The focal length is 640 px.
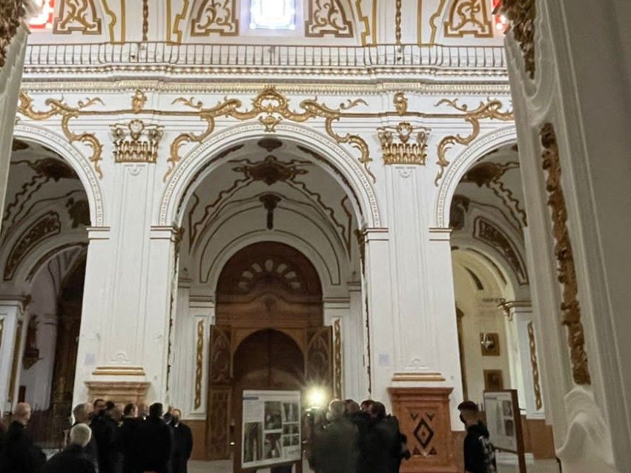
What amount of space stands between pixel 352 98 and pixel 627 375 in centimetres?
856

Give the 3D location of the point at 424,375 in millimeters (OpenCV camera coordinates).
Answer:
(1572, 2039, 9722)

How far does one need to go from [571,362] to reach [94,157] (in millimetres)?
8813

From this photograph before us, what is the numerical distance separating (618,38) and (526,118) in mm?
770

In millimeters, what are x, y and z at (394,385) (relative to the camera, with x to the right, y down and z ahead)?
(1111, 2171, 9604)

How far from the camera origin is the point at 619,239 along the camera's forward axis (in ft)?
10.5

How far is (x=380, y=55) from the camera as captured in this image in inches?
438

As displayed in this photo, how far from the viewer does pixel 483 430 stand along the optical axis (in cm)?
546

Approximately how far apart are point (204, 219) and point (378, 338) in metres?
6.15

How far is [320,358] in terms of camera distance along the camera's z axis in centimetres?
1483

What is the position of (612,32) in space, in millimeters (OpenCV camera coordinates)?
(1572, -1097, 3502)

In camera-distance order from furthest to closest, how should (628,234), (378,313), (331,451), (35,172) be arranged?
1. (35,172)
2. (378,313)
3. (331,451)
4. (628,234)

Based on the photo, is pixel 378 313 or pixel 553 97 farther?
pixel 378 313

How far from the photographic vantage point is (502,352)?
1855 cm

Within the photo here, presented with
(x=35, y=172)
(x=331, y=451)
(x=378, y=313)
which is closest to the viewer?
(x=331, y=451)

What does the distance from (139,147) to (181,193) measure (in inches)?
41.3

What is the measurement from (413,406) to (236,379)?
23.7 ft

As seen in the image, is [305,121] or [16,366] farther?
[16,366]

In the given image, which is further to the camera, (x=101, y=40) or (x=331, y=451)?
(x=101, y=40)

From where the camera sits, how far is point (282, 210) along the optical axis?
15541 millimetres

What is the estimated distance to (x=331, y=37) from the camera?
450 inches

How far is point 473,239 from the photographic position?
1564cm

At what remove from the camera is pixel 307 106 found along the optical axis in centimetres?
1092
